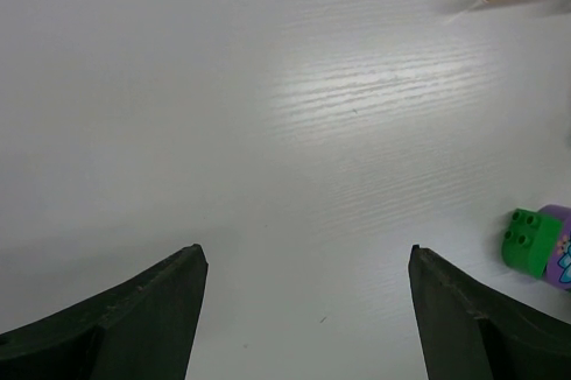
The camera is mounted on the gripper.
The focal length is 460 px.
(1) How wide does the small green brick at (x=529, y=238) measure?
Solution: ~3.6 cm
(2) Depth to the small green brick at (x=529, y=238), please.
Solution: ~34.1 cm
